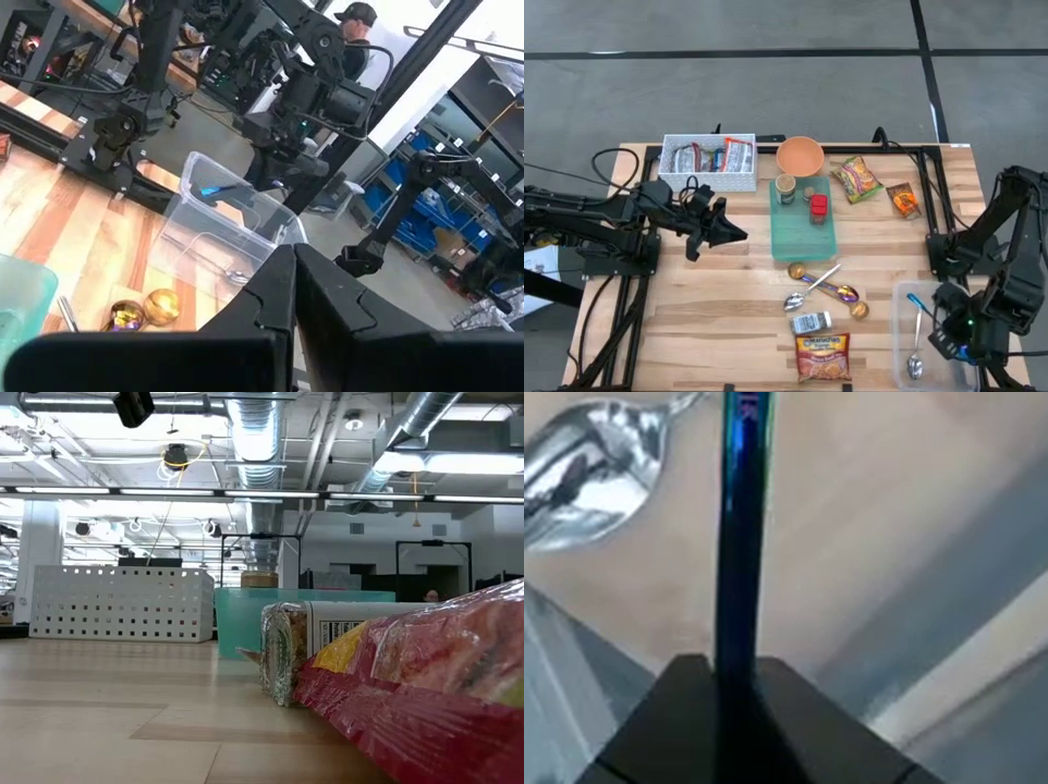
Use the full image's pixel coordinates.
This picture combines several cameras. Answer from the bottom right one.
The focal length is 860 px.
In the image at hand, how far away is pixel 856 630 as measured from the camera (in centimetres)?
31.0

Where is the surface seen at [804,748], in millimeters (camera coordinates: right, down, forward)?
(1, 15, 81)

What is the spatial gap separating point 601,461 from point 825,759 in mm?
223

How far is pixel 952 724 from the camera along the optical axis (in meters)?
0.327

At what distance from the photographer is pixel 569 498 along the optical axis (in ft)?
0.953

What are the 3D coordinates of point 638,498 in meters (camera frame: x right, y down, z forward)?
(-0.051, -0.031, 0.290)

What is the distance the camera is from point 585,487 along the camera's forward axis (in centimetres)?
28.8

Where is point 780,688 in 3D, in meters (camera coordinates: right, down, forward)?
(-0.001, 0.011, 0.098)

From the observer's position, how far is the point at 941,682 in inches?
12.54

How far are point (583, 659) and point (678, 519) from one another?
0.226ft

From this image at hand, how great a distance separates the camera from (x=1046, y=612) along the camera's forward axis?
0.302 m

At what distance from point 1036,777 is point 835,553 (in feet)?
0.376

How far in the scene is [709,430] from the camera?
278 mm

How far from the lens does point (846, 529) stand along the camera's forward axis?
0.293m

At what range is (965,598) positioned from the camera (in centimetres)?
30.2
